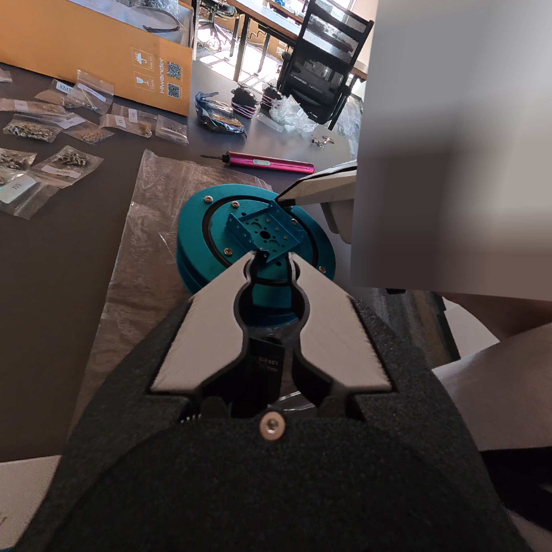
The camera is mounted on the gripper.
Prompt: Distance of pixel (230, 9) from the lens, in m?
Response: 3.100 m

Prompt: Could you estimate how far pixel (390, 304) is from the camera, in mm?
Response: 1488 mm

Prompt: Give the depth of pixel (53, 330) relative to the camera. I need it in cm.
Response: 15.5 cm

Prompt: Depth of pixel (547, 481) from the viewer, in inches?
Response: 4.8 in

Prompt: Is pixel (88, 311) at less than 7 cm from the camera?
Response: No

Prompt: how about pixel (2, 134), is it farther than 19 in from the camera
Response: No

